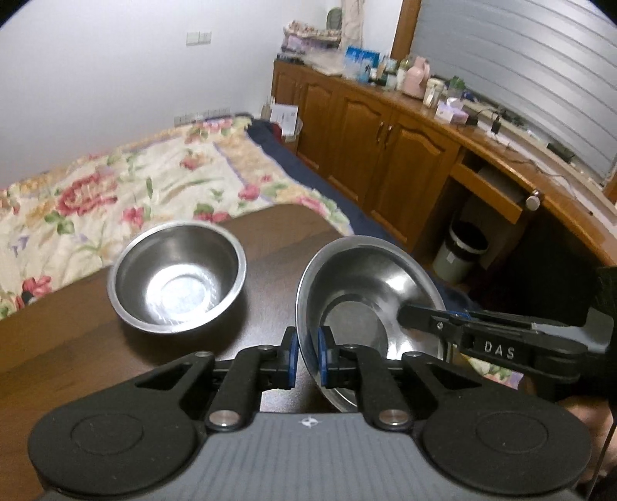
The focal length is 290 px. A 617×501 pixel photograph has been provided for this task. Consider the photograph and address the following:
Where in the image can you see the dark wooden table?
(58, 339)

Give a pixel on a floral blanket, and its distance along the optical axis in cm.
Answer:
(116,181), 81.8 cm

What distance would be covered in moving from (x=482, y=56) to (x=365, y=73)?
68.4 centimetres

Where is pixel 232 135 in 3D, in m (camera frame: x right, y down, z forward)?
(-0.345, -0.570, 1.115)

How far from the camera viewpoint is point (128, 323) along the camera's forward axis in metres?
0.19

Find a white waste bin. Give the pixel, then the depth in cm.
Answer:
(459, 251), 131.3 cm

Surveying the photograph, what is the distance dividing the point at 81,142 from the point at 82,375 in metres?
1.92

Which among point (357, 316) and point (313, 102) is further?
point (313, 102)

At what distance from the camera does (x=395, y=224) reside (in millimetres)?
1441

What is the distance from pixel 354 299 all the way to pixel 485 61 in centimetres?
163.2

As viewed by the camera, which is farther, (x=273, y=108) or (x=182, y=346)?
(x=273, y=108)

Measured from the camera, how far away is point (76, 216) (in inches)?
26.42

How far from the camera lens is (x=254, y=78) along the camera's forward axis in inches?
68.78

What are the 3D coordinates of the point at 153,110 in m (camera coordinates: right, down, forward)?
(-1.061, -1.046, 1.483)

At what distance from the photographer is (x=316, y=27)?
1607mm

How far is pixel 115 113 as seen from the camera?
1.32 m

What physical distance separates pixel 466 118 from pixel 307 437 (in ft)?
4.70

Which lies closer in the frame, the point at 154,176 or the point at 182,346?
the point at 182,346

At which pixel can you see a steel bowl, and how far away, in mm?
[370,285], 224 mm

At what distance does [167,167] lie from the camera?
905mm

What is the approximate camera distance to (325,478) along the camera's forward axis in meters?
0.04
